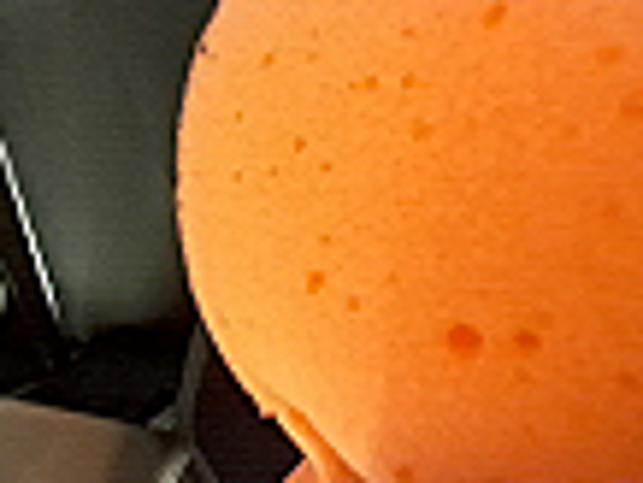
Q1. At what distance from the camera does point (x=150, y=50) appear? Tell me briefly.
A1. Roughly 24 centimeters.

Q2. Next: point (x=120, y=97) or point (x=103, y=256), which is closer to the camera? Tell me briefly.
A2. Point (x=120, y=97), it seems.

Q3. Report the point-to-point distance between point (x=150, y=50) and point (x=85, y=256). Tell me briefly.
A3. roughly 15 centimeters

Q4. camera distance: point (x=85, y=256) less than point (x=109, y=138)?
A4. No

Q5. Give the depth of point (x=26, y=173) relative to the camera. Tell me briefly.
A5. That's 34 centimeters.

Q6. How far is point (x=109, y=138) from point (x=44, y=362)? Tell me briefly.
A6. ~18 centimeters

